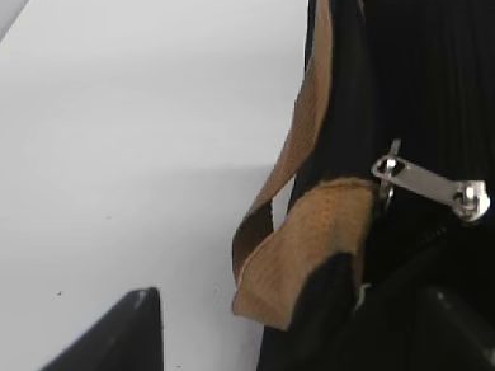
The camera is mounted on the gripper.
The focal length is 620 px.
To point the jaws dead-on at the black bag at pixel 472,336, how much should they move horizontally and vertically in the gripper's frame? Right 28 millimetres and up 15 millimetres.
